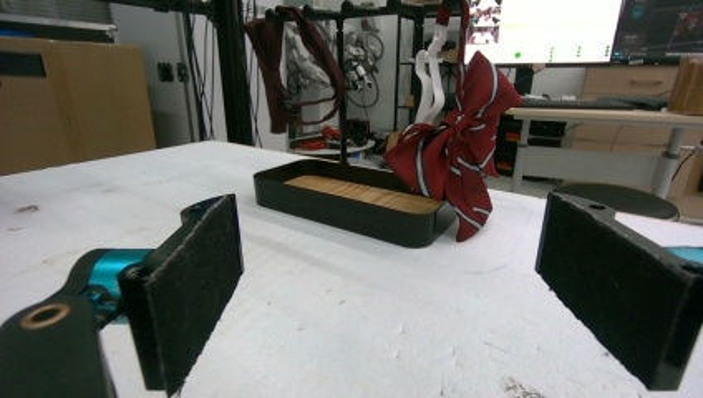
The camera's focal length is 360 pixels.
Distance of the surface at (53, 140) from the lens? Roughly 1570 millimeters from the viewpoint.
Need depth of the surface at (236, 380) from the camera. About 165 millimeters from the camera.
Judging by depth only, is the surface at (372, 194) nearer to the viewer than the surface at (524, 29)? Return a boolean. true
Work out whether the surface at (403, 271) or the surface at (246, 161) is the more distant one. The surface at (246, 161) sits farther back.
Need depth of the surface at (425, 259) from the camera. It's roughly 272 millimeters from the lens.
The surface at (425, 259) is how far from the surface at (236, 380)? They're about 157 millimeters apart.
